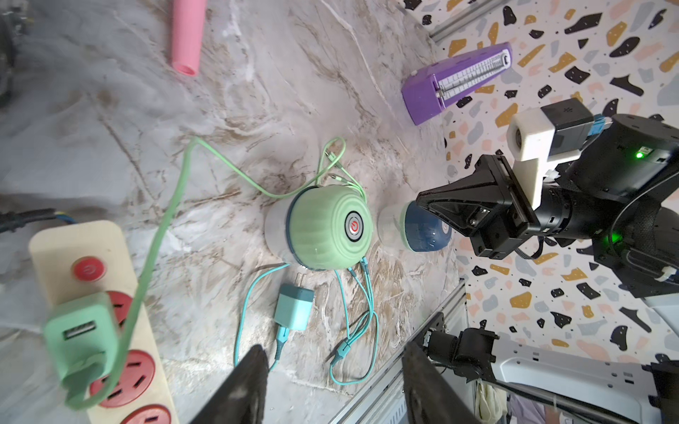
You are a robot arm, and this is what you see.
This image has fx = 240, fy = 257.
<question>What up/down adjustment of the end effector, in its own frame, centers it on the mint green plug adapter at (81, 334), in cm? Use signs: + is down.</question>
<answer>2.5</answer>
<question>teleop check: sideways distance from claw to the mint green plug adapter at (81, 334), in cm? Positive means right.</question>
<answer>-14.2</answer>
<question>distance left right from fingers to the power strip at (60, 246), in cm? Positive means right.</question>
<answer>-18.5</answer>
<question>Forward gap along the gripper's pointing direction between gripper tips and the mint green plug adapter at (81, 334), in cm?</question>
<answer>2.9</answer>
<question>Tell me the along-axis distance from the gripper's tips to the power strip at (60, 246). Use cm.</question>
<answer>7.4</answer>
